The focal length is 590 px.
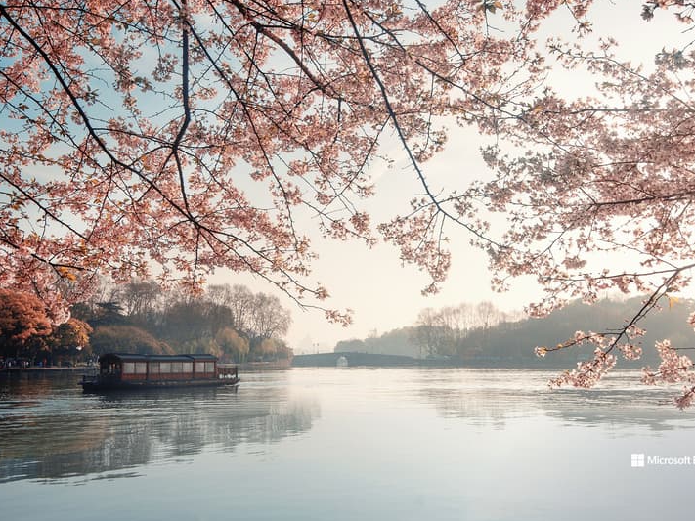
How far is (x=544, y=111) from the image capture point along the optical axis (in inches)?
248

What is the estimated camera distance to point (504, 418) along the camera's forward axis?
29377 millimetres

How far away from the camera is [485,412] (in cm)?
3254

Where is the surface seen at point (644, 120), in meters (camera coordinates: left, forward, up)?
(-4.05, 8.18, 1.91)

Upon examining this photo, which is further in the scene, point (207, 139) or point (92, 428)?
point (92, 428)

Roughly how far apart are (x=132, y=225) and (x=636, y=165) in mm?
6900

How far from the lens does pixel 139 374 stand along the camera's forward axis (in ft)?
154

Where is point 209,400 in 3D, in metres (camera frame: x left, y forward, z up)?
(9.29, 39.21, -9.41)

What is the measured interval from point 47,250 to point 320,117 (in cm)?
386

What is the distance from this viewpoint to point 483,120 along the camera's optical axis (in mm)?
5839

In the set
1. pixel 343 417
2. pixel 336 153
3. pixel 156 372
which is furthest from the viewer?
pixel 156 372

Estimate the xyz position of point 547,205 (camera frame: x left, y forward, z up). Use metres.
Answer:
(-2.89, 8.60, 0.79)

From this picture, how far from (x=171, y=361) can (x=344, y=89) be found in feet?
154

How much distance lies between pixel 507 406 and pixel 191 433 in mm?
19596

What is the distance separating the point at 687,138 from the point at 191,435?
21016 mm

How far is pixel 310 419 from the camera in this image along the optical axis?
29683 millimetres

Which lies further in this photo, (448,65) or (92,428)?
(92,428)

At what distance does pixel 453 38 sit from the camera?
589 centimetres

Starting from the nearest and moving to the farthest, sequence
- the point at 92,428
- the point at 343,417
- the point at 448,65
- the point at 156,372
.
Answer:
the point at 448,65 < the point at 92,428 < the point at 343,417 < the point at 156,372

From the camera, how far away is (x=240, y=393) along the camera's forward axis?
151 feet

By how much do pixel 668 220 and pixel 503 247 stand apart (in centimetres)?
359

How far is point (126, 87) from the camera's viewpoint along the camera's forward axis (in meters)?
6.52

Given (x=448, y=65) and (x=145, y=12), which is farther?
(x=145, y=12)
